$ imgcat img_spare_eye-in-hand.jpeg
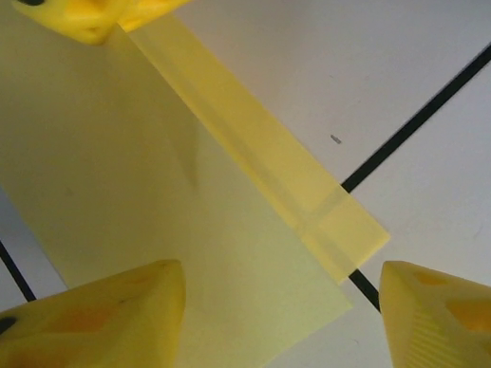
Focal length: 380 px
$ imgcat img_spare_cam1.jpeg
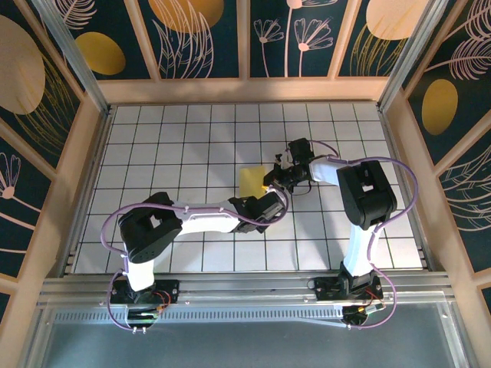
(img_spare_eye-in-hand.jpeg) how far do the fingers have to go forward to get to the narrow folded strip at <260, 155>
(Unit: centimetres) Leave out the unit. 4.2
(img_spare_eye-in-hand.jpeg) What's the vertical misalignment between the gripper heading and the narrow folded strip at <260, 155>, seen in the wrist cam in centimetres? 1.3 up
